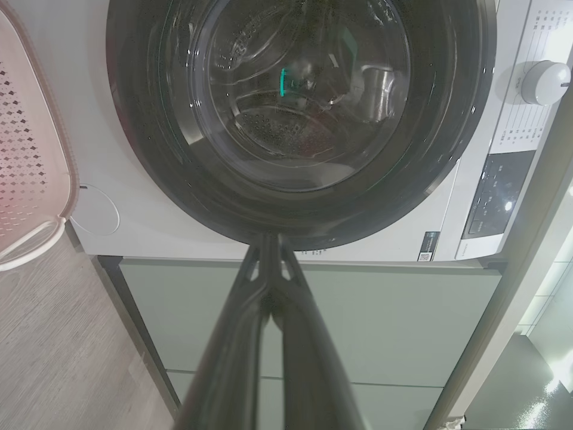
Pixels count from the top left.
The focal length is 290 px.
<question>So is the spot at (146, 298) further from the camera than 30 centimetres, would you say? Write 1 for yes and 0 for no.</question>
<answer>1</answer>
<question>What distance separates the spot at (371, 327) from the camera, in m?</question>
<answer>0.678 metres</answer>
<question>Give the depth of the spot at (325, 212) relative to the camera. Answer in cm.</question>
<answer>49.1 centimetres</answer>
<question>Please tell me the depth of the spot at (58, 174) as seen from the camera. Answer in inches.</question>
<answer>17.0 inches</answer>
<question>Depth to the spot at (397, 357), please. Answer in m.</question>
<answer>0.724 metres</answer>
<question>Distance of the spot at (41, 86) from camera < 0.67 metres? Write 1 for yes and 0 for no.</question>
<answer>1</answer>
